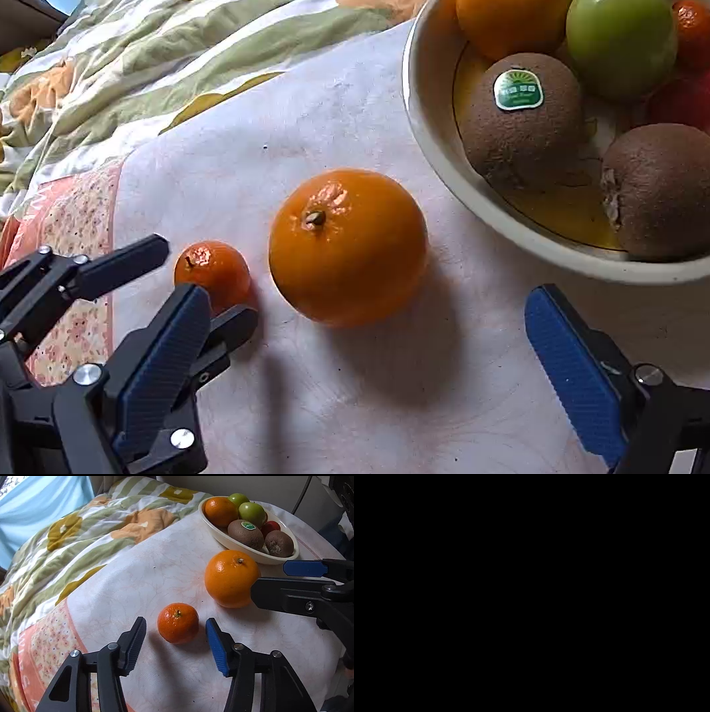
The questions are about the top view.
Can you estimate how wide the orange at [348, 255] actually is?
Maybe 5.7cm.
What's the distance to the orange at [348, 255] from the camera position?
13.0cm.
